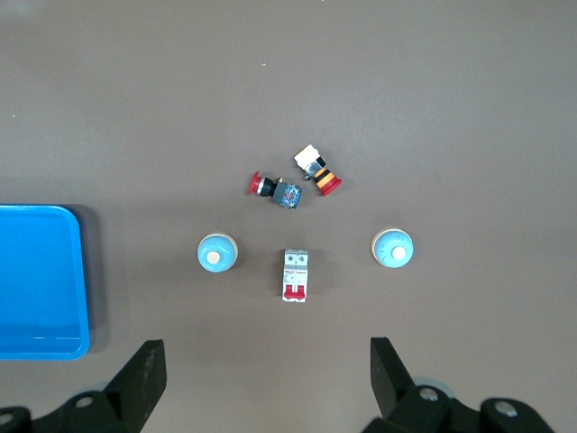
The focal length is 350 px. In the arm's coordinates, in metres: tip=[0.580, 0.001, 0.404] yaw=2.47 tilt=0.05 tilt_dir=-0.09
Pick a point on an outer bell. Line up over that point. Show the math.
Outer bell: pixel (392, 248)
Going straight down, the gripper lands at: (292, 218)
Error right in the picture ≈ 0.155 m
Error up in the picture ≈ -0.044 m
Picture right, in the arm's axes = (cos(yaw), sin(yaw)) = (cos(2.47), sin(2.47)) = (-0.783, 0.622)
Picture up, in the arm's axes = (-sin(yaw), cos(yaw)) = (-0.622, -0.783)
Move = error right × picture right + error up × picture up = 0.155 × (-0.783, 0.622) + (-0.044) × (-0.622, -0.783) = (-0.094, 0.131) m
Goal = tip + move = (0.580, 0.001) + (-0.094, 0.131) = (0.486, 0.132) m
Distance to move = √((-0.094)² + 0.131²) = 0.161 m
Already lined up (within 0.02 m)? 0.161 ≥ 0.02, so no
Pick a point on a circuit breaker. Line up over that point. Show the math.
Circuit breaker: pixel (295, 275)
Going straight down, the gripper lands at: (292, 218)
Error right in the picture ≈ 0.005 m
Error up in the picture ≈ -0.077 m
Picture right, in the arm's axes = (cos(yaw), sin(yaw)) = (cos(2.47), sin(2.47)) = (-0.783, 0.622)
Picture up, in the arm's axes = (-sin(yaw), cos(yaw)) = (-0.622, -0.783)
Move = error right × picture right + error up × picture up = 0.005 × (-0.783, 0.622) + (-0.077) × (-0.622, -0.783) = (0.044, 0.063) m
Goal = tip + move = (0.580, 0.001) + (0.044, 0.063) = (0.624, 0.064) m
Distance to move = √(0.044² + 0.063²) = 0.077 m
Already lined up (within 0.02 m)? 0.077 ≥ 0.02, so no
